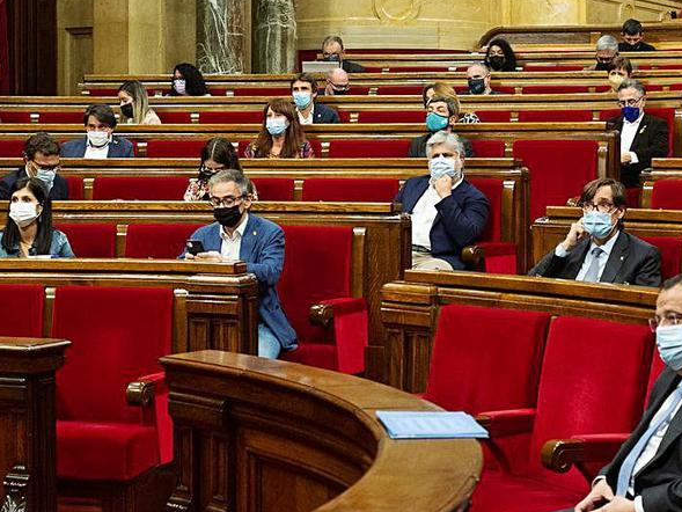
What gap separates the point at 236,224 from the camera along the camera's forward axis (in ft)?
16.5

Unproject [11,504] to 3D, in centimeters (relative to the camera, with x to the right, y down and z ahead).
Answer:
(-84, 63, 377)

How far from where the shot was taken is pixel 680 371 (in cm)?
293

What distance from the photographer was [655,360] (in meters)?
3.34

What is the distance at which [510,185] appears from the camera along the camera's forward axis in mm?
5926

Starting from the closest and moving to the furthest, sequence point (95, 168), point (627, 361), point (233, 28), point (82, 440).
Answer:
point (627, 361) < point (82, 440) < point (95, 168) < point (233, 28)

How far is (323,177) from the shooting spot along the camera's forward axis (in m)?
6.15

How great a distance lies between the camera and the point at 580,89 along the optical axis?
29.1ft

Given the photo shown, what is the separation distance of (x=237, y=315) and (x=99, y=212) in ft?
4.50

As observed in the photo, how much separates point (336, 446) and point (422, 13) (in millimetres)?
10667

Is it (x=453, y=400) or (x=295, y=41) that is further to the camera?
(x=295, y=41)

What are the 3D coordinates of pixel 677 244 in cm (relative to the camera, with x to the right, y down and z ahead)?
(113, -4, 484)

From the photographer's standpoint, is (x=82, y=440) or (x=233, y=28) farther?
(x=233, y=28)

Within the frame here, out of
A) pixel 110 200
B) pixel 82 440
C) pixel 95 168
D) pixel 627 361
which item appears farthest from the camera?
pixel 95 168

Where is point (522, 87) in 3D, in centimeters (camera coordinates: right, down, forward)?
(116, -107, 921)

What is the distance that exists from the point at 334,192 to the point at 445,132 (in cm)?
53

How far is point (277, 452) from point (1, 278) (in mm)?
1808

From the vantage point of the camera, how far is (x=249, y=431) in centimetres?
319

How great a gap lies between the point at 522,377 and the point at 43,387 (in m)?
1.24

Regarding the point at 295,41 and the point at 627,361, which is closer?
the point at 627,361

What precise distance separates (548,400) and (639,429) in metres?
0.53

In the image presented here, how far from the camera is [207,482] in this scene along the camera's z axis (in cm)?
333

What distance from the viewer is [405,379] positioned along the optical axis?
407 cm
